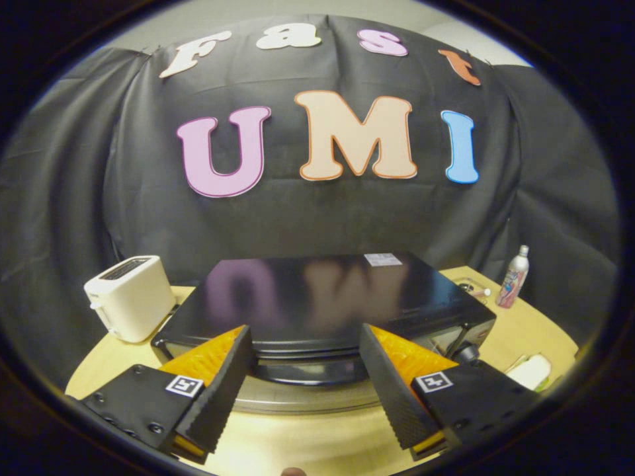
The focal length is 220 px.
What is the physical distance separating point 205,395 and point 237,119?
635 millimetres

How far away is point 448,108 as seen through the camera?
523 millimetres

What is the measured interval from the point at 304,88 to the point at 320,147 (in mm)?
223

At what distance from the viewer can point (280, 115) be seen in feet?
1.570

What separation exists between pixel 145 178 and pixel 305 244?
1.891 feet

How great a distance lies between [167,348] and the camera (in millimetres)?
131

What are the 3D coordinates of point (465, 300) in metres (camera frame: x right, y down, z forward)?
(0.159, 0.074, 0.183)

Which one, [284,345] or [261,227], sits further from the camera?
[261,227]

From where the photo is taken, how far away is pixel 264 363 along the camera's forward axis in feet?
0.447

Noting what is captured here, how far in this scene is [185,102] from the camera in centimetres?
45.1

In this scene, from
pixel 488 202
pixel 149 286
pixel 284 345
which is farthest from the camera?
pixel 488 202

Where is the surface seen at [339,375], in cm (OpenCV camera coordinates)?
(1.8, 11.7, 13.1)

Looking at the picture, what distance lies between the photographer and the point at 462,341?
15.3cm

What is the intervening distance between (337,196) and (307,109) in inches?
11.38

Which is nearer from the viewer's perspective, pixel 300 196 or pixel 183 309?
pixel 183 309

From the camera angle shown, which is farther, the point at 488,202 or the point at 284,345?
the point at 488,202

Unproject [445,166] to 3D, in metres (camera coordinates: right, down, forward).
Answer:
(0.421, -0.274, 0.587)

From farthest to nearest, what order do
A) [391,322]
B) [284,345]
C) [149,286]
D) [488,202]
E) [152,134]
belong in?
[488,202] → [152,134] → [149,286] → [391,322] → [284,345]

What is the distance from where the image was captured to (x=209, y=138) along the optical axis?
493 millimetres

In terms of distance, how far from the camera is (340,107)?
48.3 centimetres

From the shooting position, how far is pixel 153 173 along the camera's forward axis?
19.79 inches

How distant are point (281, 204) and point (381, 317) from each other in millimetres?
459

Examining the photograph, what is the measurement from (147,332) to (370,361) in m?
0.421
